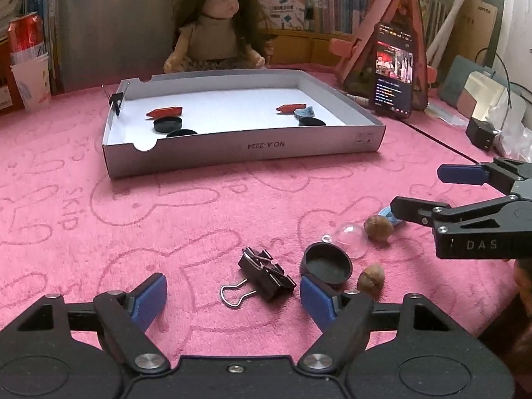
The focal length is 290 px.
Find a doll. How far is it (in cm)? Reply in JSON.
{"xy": [218, 34], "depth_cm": 44.8}
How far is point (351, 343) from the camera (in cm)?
6.8
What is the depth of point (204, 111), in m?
0.36
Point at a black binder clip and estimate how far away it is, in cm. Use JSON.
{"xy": [270, 279], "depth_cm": 16.2}
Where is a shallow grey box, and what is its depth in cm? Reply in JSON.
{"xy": [229, 107], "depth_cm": 38.0}
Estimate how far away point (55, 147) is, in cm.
29.5
